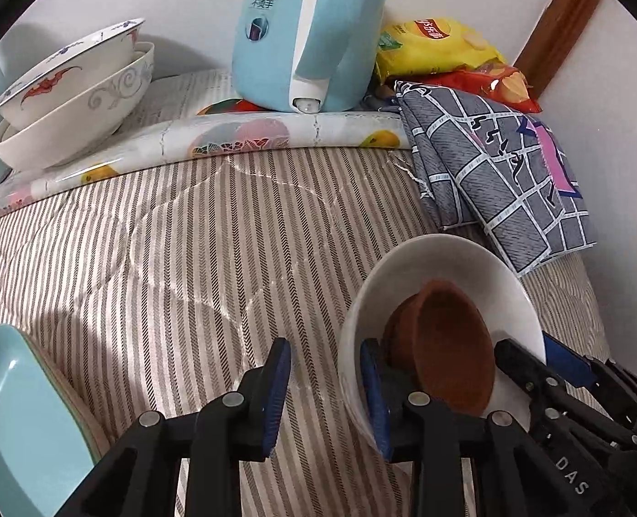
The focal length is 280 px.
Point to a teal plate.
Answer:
(13, 419)

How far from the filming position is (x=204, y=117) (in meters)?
0.211

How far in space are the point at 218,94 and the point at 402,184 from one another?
218mm

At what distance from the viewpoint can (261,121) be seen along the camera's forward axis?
0.200 m

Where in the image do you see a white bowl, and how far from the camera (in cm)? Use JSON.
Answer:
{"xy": [452, 272], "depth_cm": 14.5}

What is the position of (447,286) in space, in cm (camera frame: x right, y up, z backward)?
(6.4, -1.3, -12.8)

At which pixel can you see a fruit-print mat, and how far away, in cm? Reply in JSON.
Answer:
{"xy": [237, 136], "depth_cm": 19.7}

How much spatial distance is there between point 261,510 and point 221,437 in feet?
0.341

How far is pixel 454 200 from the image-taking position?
205 millimetres

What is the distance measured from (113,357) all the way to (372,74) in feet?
1.153

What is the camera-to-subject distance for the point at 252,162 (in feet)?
0.705

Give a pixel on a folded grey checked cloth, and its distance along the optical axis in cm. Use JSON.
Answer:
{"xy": [498, 172], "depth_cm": 17.2}

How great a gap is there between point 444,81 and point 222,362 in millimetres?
365

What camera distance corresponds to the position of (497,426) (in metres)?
0.057

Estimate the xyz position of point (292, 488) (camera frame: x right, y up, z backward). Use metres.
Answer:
(-0.016, -0.126, -0.116)

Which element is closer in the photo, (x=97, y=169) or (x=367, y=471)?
(x=367, y=471)

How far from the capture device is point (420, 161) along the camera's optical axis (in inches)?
8.68

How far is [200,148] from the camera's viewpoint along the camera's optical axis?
19.3cm

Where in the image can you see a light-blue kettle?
(307, 31)

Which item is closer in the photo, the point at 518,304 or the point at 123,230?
the point at 518,304

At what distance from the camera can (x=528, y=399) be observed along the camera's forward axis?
4.35 inches

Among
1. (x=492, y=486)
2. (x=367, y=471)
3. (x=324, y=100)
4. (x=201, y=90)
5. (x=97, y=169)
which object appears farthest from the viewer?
(x=201, y=90)
